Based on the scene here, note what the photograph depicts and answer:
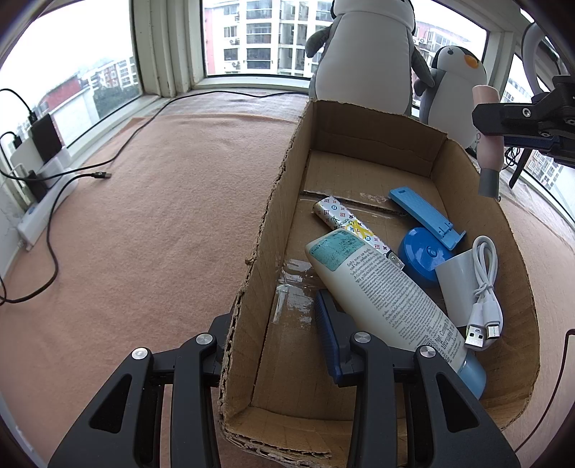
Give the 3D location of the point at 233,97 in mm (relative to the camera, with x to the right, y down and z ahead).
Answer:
(-101, -284, 371)

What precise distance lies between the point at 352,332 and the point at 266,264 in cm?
4.7

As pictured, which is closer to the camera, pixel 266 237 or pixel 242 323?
pixel 242 323

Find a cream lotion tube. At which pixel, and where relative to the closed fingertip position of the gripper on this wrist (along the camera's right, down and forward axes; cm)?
[381,292], offset (5.0, -0.8, -2.9)

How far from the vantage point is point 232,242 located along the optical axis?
0.522ft

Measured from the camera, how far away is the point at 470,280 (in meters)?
0.10

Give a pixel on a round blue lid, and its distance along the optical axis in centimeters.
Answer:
[422,256], 13.7 centimeters

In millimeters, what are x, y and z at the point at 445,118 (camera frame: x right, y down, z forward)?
(283, -210, 266)

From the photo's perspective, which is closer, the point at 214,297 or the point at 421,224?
the point at 214,297

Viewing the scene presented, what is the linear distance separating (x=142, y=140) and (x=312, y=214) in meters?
0.28

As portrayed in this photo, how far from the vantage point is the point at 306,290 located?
5.26 inches

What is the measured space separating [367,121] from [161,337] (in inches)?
10.26

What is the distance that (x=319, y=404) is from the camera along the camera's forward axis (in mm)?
92

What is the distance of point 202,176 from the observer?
20.5cm

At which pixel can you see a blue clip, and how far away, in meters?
[426,216], 0.158 meters

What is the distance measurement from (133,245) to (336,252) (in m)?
0.16

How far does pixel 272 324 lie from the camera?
0.12m

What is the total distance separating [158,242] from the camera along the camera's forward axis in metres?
0.16

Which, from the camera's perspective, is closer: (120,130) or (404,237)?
(404,237)

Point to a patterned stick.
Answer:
[354, 230]

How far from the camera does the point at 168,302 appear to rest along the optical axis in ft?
0.42
